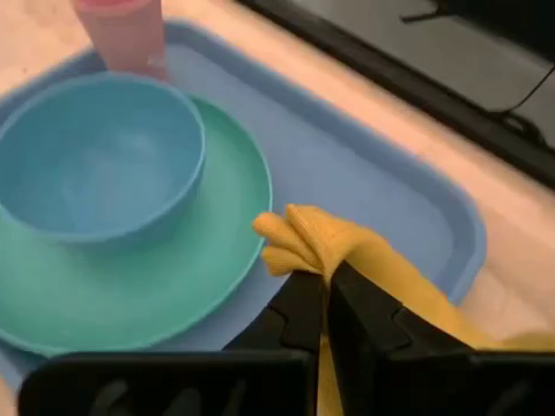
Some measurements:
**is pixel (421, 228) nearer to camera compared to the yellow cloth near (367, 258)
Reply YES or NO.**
NO

